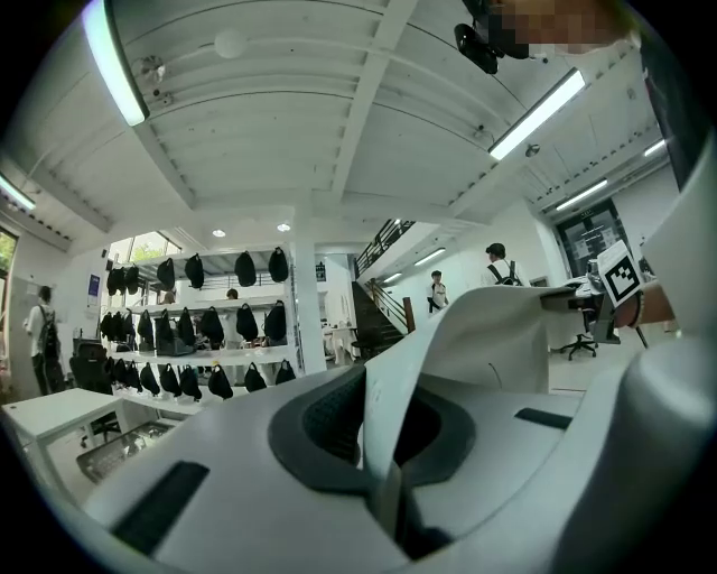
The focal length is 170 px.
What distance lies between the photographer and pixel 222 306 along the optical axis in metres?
1.02

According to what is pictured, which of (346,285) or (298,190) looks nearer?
(298,190)

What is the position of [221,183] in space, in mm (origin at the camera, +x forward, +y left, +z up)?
(1453, 1615, 1177)

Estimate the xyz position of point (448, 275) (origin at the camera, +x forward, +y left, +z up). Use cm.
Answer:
(424.3, -236.1, 25.5)

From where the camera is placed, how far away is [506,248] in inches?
107.59

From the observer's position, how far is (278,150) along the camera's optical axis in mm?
1314

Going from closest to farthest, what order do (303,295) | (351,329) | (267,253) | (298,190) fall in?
(267,253), (303,295), (298,190), (351,329)

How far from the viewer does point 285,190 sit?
1.84 m

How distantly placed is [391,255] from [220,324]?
14.368 ft

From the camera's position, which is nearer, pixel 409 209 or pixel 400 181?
pixel 400 181

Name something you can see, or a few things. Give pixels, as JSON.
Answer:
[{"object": "tablecloth", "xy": [505, 338]}]

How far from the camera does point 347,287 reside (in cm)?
383.6

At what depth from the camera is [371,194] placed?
2.22 m

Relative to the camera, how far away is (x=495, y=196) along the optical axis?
233.9 cm

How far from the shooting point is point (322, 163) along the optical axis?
5.196ft

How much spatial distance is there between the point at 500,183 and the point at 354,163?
7.572 ft

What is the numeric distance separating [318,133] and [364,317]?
3257mm

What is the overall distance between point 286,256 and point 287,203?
1.00 meters
